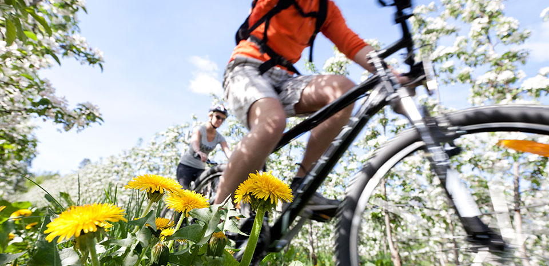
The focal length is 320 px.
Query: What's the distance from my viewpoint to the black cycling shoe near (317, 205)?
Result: Approximately 111.6 centimeters
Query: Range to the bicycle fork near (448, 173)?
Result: Approximately 84.0 centimeters
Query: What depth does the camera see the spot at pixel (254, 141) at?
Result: Approximately 117.8 centimeters
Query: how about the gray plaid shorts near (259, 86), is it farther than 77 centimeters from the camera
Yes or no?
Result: Yes
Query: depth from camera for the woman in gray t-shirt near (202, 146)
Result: Approximately 334.7 centimeters
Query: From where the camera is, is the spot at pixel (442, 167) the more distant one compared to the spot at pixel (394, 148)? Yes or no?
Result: No
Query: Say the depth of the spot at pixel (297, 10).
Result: Approximately 147.3 centimeters
